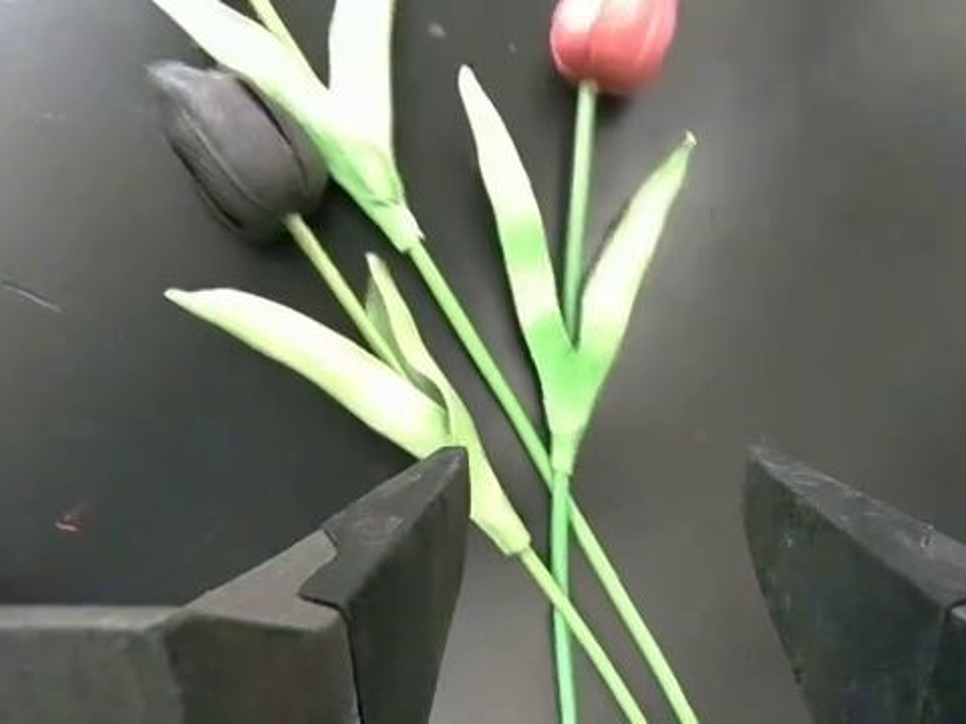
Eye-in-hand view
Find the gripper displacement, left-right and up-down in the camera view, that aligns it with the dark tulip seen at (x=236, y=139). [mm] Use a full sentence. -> Aiming the tool tip at the dark tulip seen at (x=236, y=139) without moving forward requires 91 millimeters left and 54 millimeters up.
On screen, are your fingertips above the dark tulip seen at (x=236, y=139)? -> No.
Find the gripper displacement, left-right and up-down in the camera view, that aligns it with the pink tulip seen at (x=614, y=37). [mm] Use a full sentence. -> Aiming the tool tip at the pink tulip seen at (x=614, y=37) without moving forward requires 7 millimeters right and 81 millimeters up.
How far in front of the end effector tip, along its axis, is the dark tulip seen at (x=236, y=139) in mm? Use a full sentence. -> The approach depth from the fingertips to the dark tulip seen at (x=236, y=139) is about 77 millimeters.
